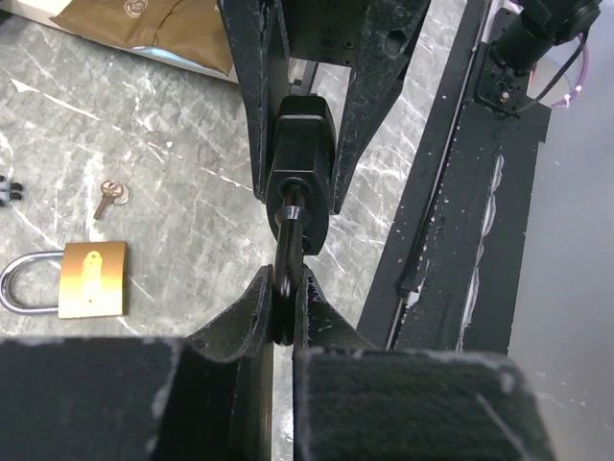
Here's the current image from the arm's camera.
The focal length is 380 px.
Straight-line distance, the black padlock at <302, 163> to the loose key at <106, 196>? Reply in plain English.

My estimate is 29.2 cm.

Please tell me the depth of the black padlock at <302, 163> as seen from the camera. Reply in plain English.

Depth: 14.2 cm.

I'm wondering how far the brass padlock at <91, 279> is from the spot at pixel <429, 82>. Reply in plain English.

Approximately 46.3 cm.

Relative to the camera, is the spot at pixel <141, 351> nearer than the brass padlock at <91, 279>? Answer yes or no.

Yes.

